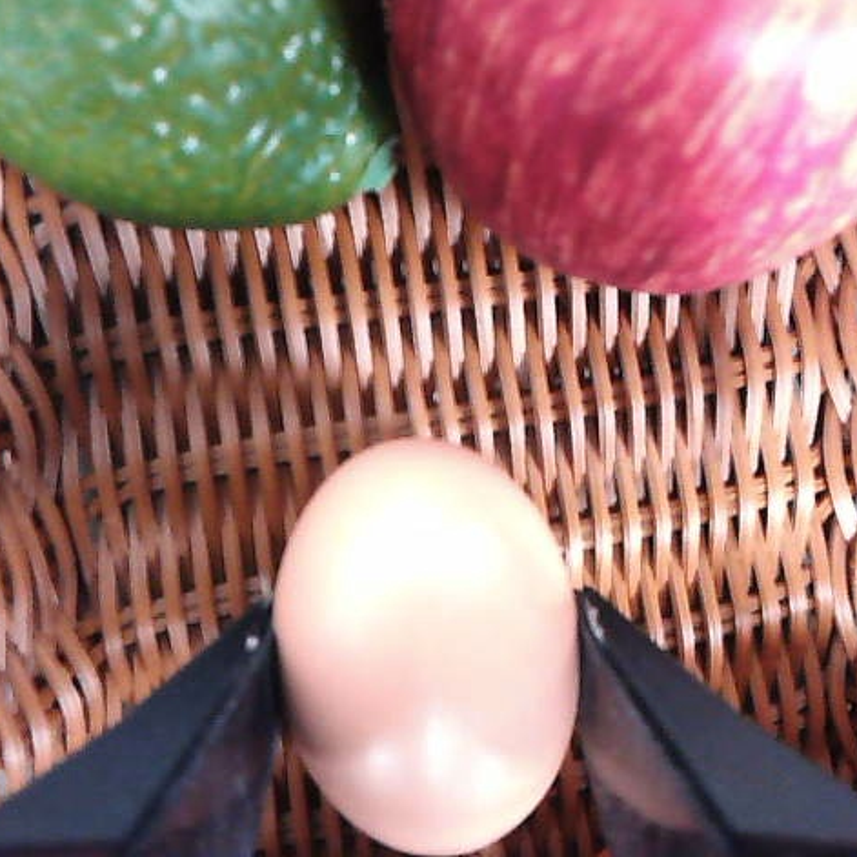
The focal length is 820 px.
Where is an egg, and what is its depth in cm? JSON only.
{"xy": [423, 610], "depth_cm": 9.9}
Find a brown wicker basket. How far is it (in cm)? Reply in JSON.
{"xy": [95, 410], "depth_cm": 13.5}
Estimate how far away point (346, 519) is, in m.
0.105
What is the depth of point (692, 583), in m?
0.147
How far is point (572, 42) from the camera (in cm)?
7.1
